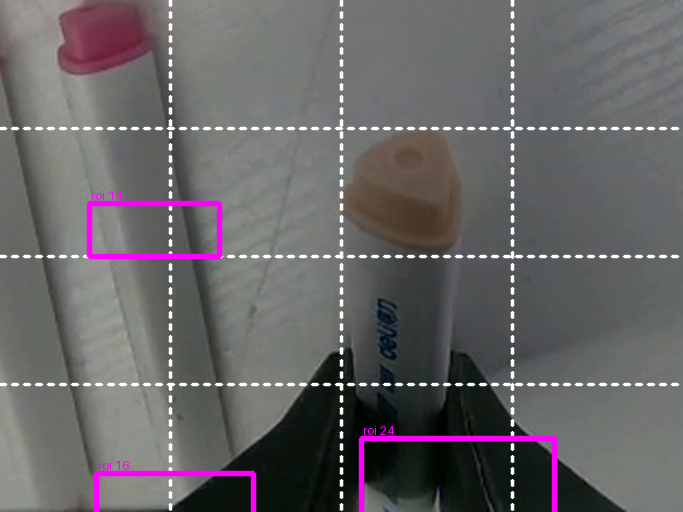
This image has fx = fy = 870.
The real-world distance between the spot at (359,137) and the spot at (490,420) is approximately 5 centimetres.
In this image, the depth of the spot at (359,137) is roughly 13 centimetres.
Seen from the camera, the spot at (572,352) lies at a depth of 15 centimetres.
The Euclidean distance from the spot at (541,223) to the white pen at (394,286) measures 3 centimetres.
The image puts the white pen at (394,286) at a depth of 13 centimetres.
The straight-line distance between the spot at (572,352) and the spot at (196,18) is 8 centimetres.
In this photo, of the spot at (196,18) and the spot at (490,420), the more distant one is the spot at (196,18).
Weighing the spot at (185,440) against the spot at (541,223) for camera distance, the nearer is the spot at (541,223).
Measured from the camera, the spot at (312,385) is 12 centimetres away.
